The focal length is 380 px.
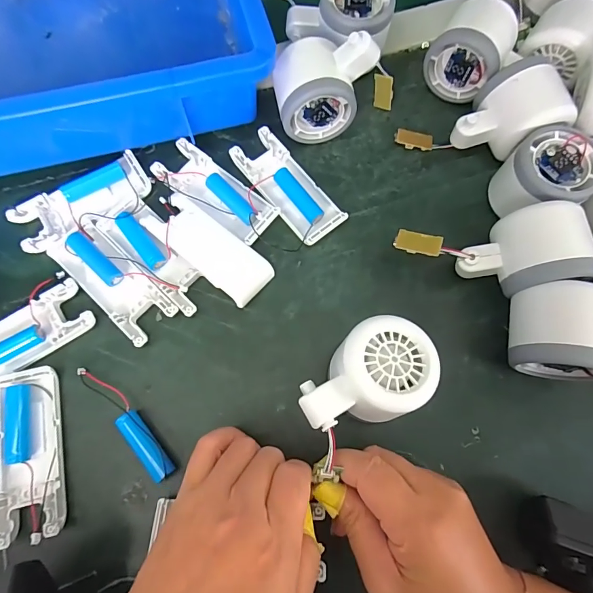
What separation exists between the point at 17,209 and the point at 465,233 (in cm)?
34.8

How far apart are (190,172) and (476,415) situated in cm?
28.3

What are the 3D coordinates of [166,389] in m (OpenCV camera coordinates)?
(-0.094, 0.067, 0.275)

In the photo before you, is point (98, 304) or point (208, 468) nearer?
point (208, 468)

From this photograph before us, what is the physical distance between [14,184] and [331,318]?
11.01 inches

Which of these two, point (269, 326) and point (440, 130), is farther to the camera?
point (440, 130)

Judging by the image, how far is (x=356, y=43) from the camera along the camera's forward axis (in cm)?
26.9

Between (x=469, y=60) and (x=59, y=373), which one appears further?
(x=469, y=60)

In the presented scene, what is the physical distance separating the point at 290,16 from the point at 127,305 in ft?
0.890

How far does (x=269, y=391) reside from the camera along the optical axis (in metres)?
0.271

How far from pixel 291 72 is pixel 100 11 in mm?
208

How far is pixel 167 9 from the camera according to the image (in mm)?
349

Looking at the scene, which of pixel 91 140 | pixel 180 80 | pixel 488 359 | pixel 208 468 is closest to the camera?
pixel 208 468

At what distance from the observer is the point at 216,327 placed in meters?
0.285

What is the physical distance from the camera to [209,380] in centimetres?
27.6

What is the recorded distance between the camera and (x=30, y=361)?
27.3 cm

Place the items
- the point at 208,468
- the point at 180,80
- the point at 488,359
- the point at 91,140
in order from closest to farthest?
the point at 208,468 < the point at 180,80 < the point at 488,359 < the point at 91,140

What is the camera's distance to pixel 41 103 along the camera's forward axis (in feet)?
0.784

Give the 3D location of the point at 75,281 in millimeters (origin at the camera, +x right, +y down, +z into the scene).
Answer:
(-164, -11, 283)

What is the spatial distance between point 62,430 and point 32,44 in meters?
0.335

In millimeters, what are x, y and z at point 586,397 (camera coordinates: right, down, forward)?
(207, 72, 271)

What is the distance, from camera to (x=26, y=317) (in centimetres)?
27.3

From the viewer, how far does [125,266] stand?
293 mm
